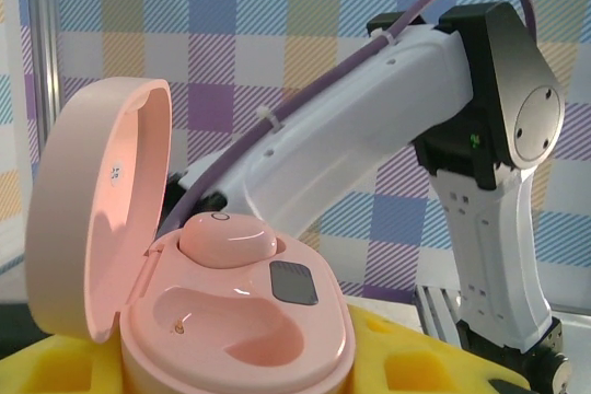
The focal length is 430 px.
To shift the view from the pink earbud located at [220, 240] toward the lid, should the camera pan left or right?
Left.
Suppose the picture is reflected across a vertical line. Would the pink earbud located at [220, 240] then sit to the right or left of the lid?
Left.
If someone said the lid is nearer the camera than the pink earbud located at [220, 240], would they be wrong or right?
Right.
